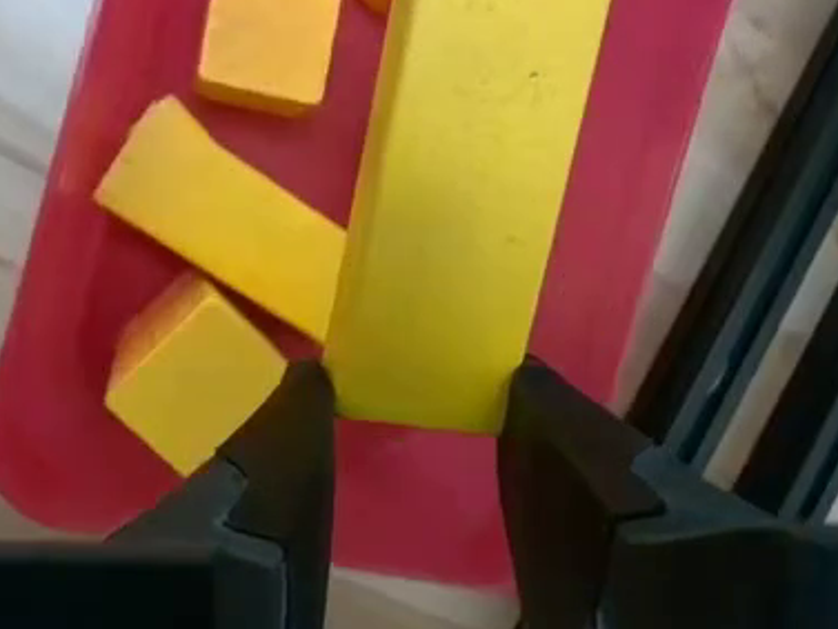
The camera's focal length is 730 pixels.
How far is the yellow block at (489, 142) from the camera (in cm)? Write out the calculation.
Physical span ≈ 2.6 cm
Edges: (372, 115), (569, 161)
Apparent span = √((569 − 372)² + (161 − 115)²) = 202 px
Distance = focal length × physical span / apparent span = 730 × 2.6 / 202 = 9.4 cm
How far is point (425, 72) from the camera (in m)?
0.089
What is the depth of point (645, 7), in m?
0.181
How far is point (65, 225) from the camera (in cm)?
18.6
